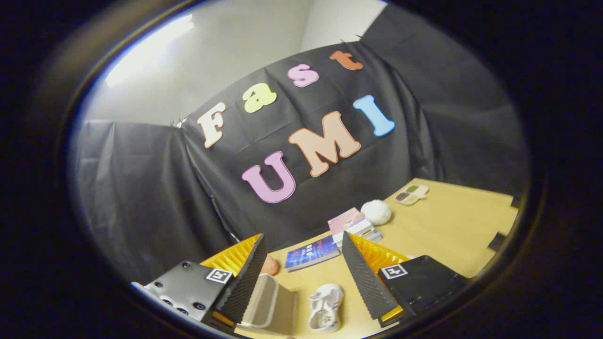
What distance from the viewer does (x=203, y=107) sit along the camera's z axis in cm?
92.4

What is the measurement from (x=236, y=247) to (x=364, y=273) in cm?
10.1

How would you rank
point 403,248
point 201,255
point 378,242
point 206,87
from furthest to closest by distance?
1. point 206,87
2. point 201,255
3. point 378,242
4. point 403,248

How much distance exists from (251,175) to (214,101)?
757 millimetres

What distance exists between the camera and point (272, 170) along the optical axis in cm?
91.4

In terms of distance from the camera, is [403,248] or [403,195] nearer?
[403,248]

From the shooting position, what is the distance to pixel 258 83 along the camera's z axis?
2.888 feet

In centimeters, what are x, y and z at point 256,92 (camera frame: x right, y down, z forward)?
(-34.0, -66.1, 88.6)

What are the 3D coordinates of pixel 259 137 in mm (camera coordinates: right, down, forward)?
(-281, -267, 904)

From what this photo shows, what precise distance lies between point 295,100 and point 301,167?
1.609 ft

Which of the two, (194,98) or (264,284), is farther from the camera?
(194,98)

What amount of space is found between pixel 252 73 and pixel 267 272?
1.45m

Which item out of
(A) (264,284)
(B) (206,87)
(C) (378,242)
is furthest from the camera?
(B) (206,87)

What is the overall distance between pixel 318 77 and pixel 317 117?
35.2cm

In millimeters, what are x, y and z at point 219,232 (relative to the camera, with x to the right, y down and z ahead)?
(-573, 443, 856)

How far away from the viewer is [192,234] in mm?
684

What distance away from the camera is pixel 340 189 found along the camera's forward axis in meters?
0.89

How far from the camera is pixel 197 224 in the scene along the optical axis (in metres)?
0.76

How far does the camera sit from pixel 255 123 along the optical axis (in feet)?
2.95

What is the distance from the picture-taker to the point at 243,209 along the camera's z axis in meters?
0.94

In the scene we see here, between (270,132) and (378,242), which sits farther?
(270,132)

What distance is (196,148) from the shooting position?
3.046 ft

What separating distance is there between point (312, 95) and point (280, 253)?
112.7 cm
